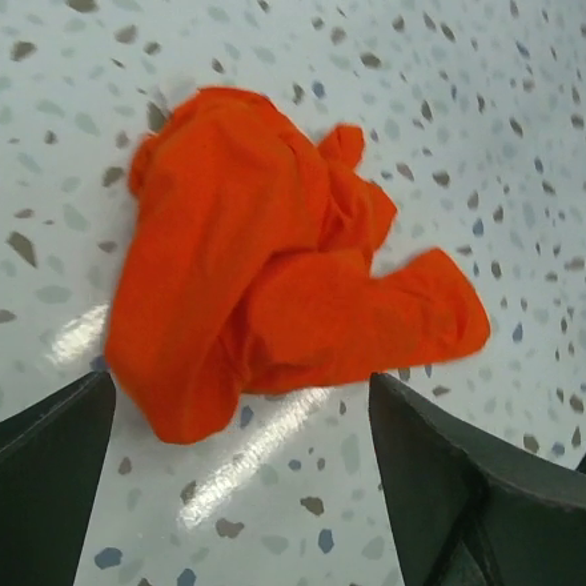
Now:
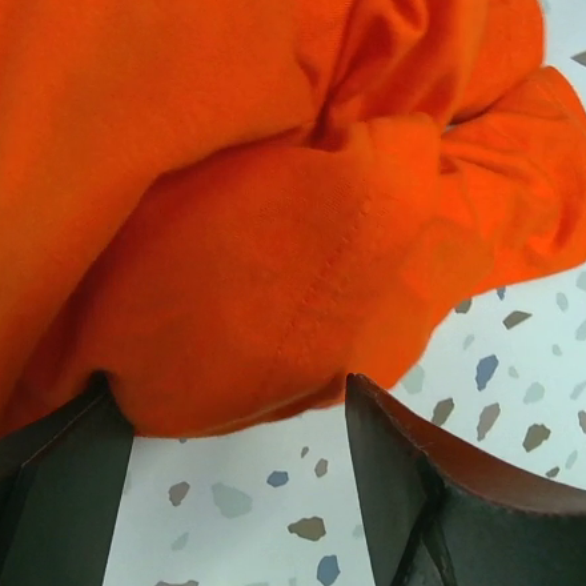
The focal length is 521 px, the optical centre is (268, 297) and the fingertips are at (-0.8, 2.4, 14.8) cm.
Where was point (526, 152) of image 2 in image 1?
[427, 287]
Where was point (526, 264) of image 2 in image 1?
[441, 349]
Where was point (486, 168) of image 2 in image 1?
[404, 291]
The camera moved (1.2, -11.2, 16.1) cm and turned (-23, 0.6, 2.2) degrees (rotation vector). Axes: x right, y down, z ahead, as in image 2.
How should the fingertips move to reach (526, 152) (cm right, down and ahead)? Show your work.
Same point in image 1: (427, 287)
Lens distortion: small
Without the rotation = (427, 287) rotated by (23, -0.6, -2.2) degrees = (431, 57)
Parallax in x = 431 − 526 = -95 px
Pixels from centre = 431 − 268 = 163 px
Depth = (focal length × move right − pixels from centre × move ahead) ÷ parallax = (521 × 1.2 − 163 × 16.1) ÷ (-95) = (625.2 − 2624.3) ÷ (-95) = -1999.1 ÷ (-95) = 21.0 cm
Right of the camera ≈ 10.5 cm
Down from the camera ≈ -5.9 cm
From the fingertips = (right, down, depth) − fingertips = (10.5, -5.9, 21.0) − (-0.8, 2.4, 14.8) = (11.3, -8.3, 6.2) cm
Is that point where the fingertips would close? no
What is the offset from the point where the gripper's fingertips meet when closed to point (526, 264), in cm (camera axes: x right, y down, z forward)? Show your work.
Same point in image 1: (441, 349)
Lens distortion: small
Without the rotation = (441, 349) rotated by (23, -0.6, -2.2) degrees = (440, 128)
Parallax in y = 128 − 264 = -136 px
Pixels from centre = 128 − 297 = -169 px
Depth = (focal length × move down − pixels from centre × move ahead) ÷ parallax = (521 × (-11.2) − (-169) × 16.1) ÷ (-136) = (-5835.2 − (-2720.9)) ÷ (-136) = -3114.3 ÷ (-136) = 22.9 cm
Right of the camera ≈ 11.5 cm
Down from the camera ≈ -1.5 cm
From the fingertips = (right, down, depth) − fingertips = (11.5, -1.5, 22.9) − (-0.8, 2.4, 14.8) = (12.3, -3.9, 8.1) cm
Is that point where the fingertips would close? no
